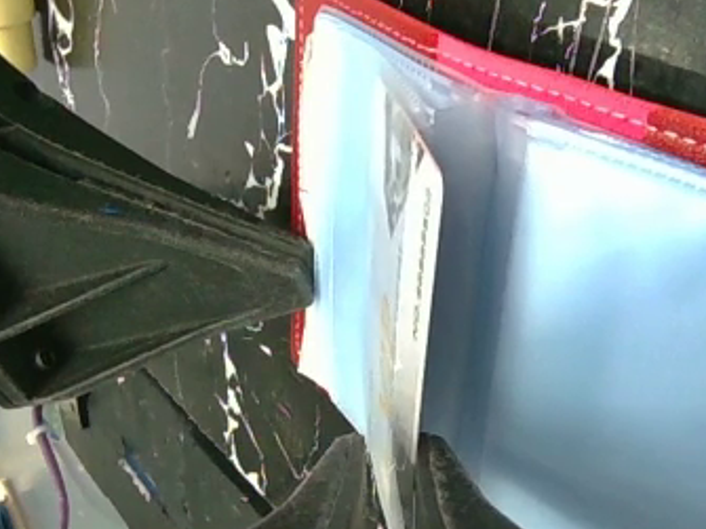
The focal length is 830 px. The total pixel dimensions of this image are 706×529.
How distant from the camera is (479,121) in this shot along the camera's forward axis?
0.14 meters

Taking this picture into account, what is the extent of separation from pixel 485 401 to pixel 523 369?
1.3 centimetres

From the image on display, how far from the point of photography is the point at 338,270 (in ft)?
0.61

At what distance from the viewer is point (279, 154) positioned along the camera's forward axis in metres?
0.22

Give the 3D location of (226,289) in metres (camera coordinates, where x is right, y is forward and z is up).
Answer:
(-0.030, 0.199, -0.006)

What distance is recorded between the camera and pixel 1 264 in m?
0.20

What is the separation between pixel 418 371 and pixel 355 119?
59mm

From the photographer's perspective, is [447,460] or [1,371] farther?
[1,371]

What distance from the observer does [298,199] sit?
0.21 meters

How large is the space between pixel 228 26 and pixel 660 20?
0.13 meters

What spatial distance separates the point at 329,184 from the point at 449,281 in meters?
0.04

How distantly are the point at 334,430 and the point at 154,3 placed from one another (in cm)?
13.7

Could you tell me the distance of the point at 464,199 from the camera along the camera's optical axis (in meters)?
0.14

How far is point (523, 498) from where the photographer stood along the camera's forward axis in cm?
15.1

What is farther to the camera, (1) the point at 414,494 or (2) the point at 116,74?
(2) the point at 116,74

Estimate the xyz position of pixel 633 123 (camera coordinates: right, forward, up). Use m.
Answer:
(0.042, 0.124, 0.021)

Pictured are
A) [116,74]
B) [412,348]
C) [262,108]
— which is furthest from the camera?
[116,74]

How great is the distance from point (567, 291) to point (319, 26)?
84mm

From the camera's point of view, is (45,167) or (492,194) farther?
(45,167)

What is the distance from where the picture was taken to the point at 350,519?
106 mm

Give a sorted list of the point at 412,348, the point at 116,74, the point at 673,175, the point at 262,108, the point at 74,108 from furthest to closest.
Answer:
1. the point at 74,108
2. the point at 116,74
3. the point at 262,108
4. the point at 412,348
5. the point at 673,175

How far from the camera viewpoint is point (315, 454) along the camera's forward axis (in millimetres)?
246

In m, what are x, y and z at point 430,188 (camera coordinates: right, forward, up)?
(0.012, 0.126, 0.011)
